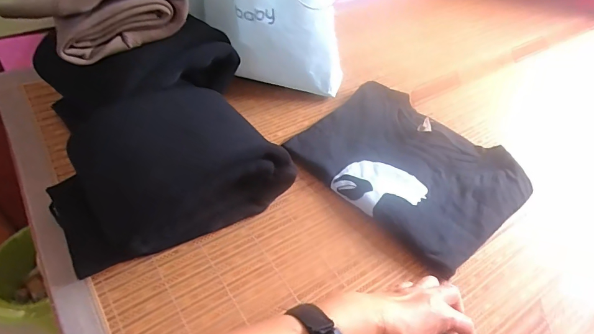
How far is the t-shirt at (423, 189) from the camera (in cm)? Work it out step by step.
Endpoints: (338, 107), (497, 229)
True size: about 31.6 cm
Size in pixels = sqrt((497 - 338)^2 + (229 - 107)^2) = 200 px
Focal length: about 380 px
Depth = focal length * true size / size in pixels = 380 * 31.6 / 200 = 60.0 cm
